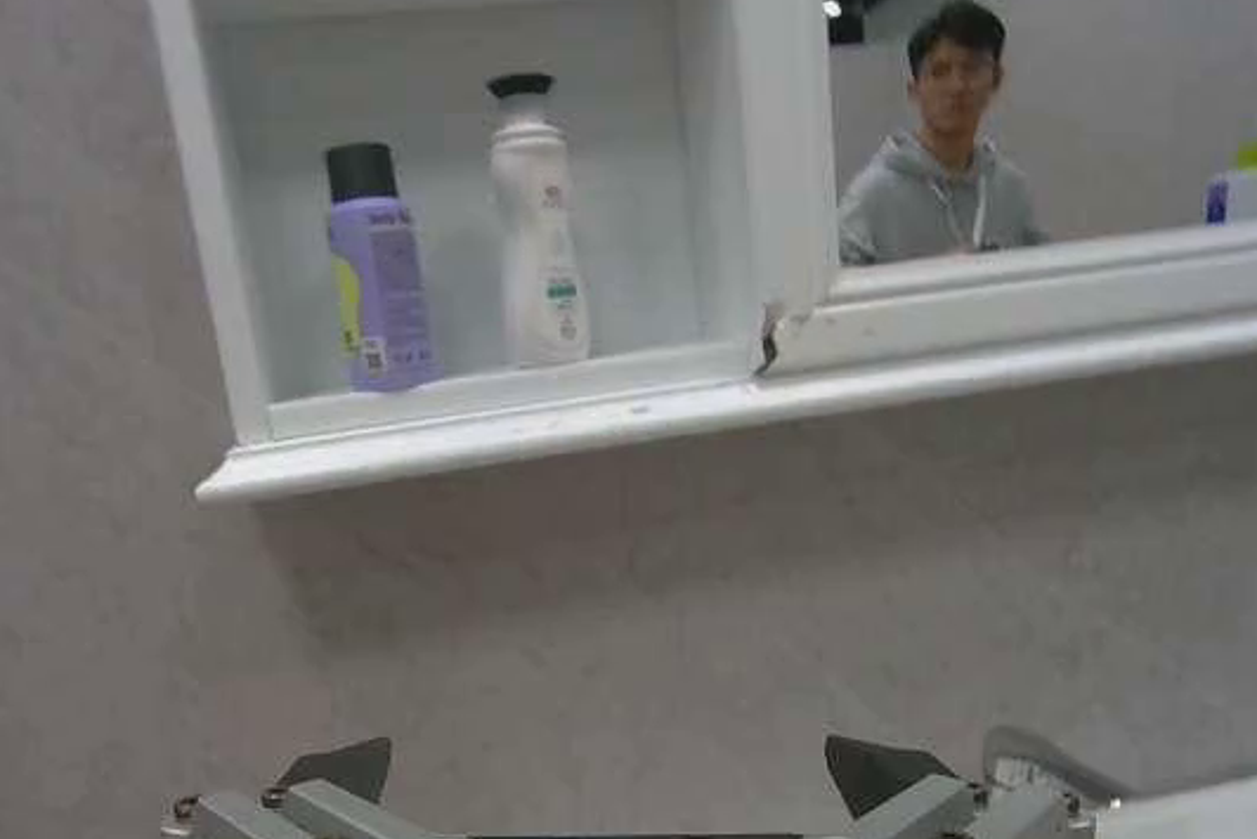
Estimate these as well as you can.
Check whether the width of the purple bottle located at [376, 270] is under 7 centimetres.
=> yes
Say the depth of the white bottle located at [537, 228]. Tell me briefly.
=> The camera sees the white bottle located at [537, 228] at a depth of 48.1 centimetres.
Find the distance between the white cabinet shelf and the camera. Tell me briefly.
=> From the viewpoint of this photo, the white cabinet shelf is 48.3 centimetres away.
Give the true size of the purple bottle located at [376, 270] along its longest axis. Tell me briefly.
=> The maximum extent of the purple bottle located at [376, 270] is roughly 12.2 centimetres.
The purple bottle located at [376, 270] — depth? Tell me briefly.
=> In camera coordinates, the purple bottle located at [376, 270] has a depth of 46.7 centimetres.
